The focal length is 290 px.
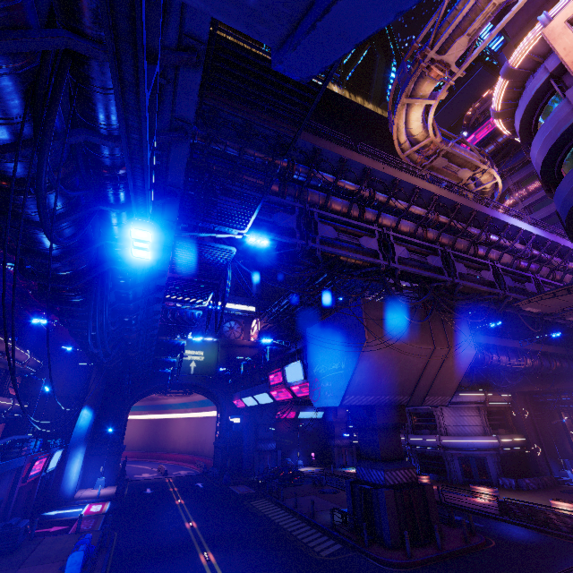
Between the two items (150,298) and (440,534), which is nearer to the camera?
(150,298)

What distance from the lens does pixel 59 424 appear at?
33188 millimetres

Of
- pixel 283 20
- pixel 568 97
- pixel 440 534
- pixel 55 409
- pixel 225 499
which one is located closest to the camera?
pixel 283 20

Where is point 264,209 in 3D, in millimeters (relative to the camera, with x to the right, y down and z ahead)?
(-1068, -3728, 13953)

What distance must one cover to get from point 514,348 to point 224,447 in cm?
3658

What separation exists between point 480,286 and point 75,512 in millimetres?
36325

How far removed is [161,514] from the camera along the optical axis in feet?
76.7

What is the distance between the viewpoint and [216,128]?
40.2ft

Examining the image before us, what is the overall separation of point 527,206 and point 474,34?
123 ft

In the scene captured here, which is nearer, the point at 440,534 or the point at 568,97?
the point at 568,97

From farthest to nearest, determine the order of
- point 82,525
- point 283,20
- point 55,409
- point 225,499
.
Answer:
1. point 55,409
2. point 225,499
3. point 82,525
4. point 283,20

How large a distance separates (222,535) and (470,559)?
14454mm

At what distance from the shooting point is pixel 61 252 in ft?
23.7

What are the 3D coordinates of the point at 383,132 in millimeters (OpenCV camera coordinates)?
(24624, -38922, 72625)

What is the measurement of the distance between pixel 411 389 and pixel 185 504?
22747 mm

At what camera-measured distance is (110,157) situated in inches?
220

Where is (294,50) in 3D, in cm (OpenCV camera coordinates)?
(3, -85, 104)

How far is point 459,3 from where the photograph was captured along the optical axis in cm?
1359

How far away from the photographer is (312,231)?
14.1m

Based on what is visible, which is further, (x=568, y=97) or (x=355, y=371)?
(x=355, y=371)

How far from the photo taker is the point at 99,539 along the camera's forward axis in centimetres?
1445

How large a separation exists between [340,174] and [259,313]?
1550 inches

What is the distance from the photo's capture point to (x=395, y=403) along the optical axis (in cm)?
2023
